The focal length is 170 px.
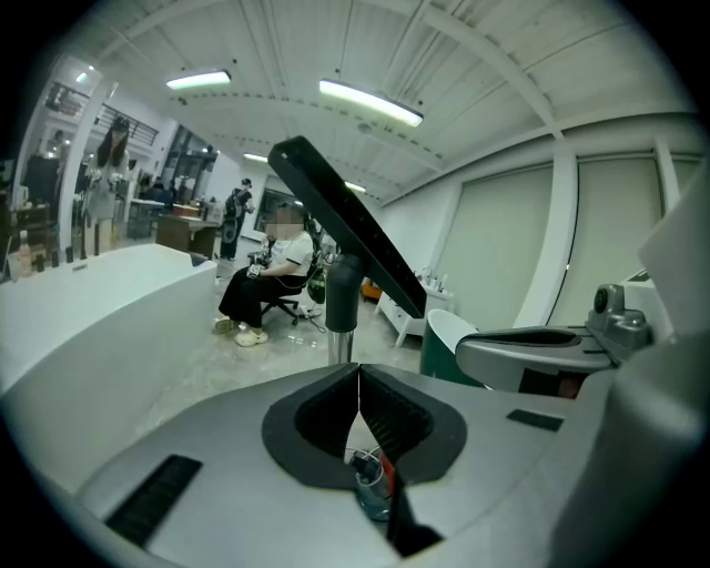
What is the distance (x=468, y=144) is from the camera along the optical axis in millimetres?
1727

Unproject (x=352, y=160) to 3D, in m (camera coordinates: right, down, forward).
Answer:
(-0.136, -2.938, 3.560)

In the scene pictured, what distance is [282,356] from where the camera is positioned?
1185 millimetres

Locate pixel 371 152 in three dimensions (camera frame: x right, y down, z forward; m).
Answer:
(0.275, -2.673, 2.978)

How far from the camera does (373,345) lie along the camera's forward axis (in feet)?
5.957

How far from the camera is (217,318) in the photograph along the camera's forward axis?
123.0 cm

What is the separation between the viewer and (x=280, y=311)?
1822mm

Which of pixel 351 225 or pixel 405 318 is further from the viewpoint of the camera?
pixel 405 318

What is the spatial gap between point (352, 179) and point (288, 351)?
177.02 inches

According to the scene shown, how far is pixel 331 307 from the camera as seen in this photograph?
6.86 inches

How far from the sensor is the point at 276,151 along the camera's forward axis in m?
0.108

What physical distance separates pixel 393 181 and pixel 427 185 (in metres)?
1.252

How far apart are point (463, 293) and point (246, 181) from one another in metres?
4.062

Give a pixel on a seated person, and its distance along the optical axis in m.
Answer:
(272,282), 1.292 m

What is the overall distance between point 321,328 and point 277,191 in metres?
4.492

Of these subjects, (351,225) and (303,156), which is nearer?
(303,156)

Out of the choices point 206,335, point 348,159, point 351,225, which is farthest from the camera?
point 348,159

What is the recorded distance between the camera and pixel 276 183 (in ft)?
13.907
